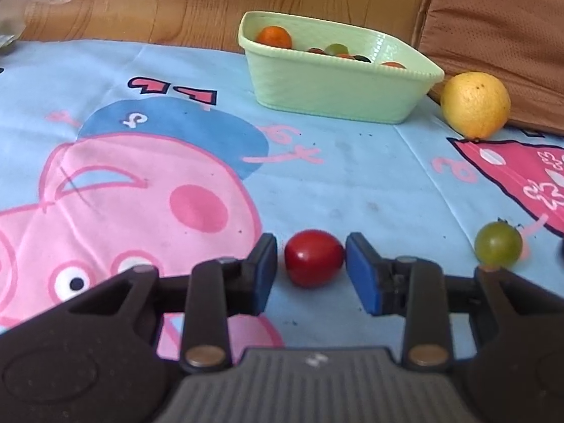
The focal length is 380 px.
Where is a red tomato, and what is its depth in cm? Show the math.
Location: (313, 254)
Endpoints: (314, 229), (314, 287)
Apparent span = 287 - 229 = 58 px
Physical span ≈ 2.4 cm
Distance from the camera = focal length * physical span / apparent span = 380 * 2.4 / 58 = 15.7 cm
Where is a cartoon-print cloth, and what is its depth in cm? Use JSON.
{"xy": [49, 174], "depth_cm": 17.5}
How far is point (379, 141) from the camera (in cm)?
28.4
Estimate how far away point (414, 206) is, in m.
0.222
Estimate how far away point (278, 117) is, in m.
0.286
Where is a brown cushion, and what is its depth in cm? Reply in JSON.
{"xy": [499, 11], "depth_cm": 45.9}
